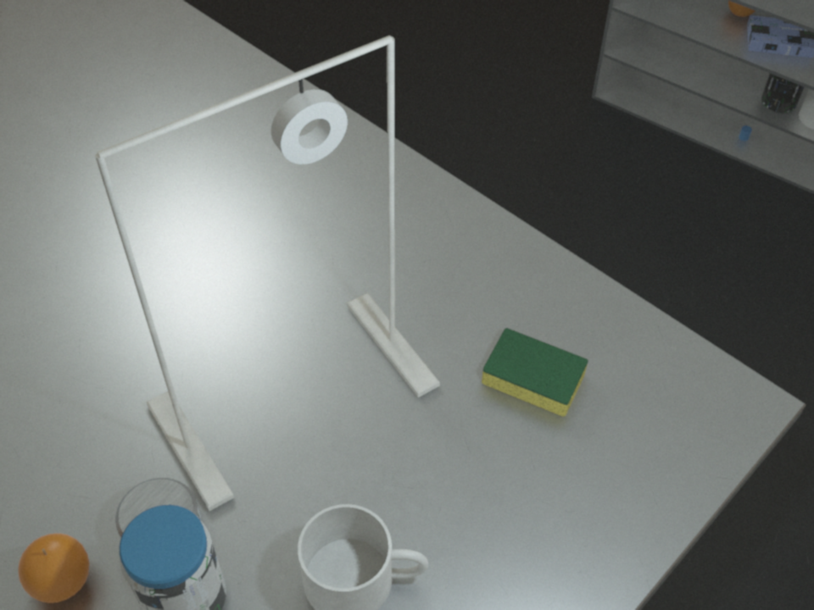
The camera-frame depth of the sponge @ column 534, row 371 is 121 cm.
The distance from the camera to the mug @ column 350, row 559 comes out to 109 cm.
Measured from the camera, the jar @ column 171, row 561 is 96 cm away.
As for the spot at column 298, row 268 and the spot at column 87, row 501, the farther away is the spot at column 298, row 268.
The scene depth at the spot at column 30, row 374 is 124 cm.
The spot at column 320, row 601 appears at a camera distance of 103 cm.
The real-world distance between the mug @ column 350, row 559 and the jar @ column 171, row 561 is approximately 21 cm.
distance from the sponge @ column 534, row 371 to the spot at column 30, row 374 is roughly 59 cm
